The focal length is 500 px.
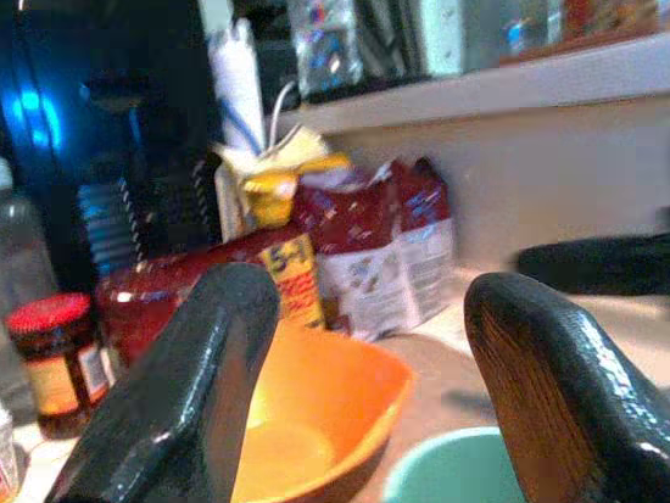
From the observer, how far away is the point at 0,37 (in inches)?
18.27

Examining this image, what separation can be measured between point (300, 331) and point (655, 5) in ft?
1.338

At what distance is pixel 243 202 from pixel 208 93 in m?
0.149

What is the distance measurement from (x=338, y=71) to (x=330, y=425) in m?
0.526

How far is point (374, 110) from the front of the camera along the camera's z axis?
56.0 cm

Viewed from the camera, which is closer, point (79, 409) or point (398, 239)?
point (79, 409)

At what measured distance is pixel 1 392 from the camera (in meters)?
0.394

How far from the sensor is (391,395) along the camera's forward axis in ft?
1.019

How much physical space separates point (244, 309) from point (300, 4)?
70.4cm

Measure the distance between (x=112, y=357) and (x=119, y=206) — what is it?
8.28 inches

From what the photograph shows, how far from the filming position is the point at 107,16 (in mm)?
512

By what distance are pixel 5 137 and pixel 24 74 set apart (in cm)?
6.5

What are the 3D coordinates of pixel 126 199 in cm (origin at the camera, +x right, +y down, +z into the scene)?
(-23.5, -5.9, 54.9)

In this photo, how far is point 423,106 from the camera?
1.642 feet

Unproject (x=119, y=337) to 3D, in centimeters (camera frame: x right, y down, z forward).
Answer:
(-16.6, 6.7, 37.8)

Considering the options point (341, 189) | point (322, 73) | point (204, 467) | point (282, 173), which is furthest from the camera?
point (322, 73)

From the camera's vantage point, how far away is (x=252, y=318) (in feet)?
0.277

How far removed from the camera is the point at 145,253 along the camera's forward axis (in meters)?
0.569

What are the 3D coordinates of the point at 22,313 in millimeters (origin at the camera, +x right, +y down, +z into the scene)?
(-253, 50, 394)

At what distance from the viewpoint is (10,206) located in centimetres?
41.4

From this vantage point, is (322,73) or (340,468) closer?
(340,468)

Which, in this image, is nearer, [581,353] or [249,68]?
[581,353]

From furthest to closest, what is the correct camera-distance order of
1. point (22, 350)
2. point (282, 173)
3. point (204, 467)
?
1. point (282, 173)
2. point (22, 350)
3. point (204, 467)
